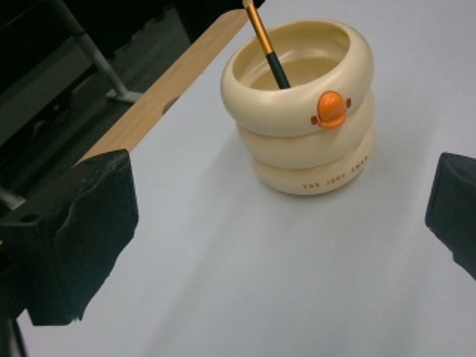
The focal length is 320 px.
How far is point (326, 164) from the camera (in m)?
0.223
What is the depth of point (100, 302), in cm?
25.1
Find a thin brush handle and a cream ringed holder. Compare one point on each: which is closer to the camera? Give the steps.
Thin brush handle: at (268, 48), depth ≈ 22.1 cm
Cream ringed holder: at (301, 112), depth ≈ 18.5 cm
Compare the depths: 18.5 < 22.1
Closer: cream ringed holder
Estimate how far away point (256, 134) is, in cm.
21.4
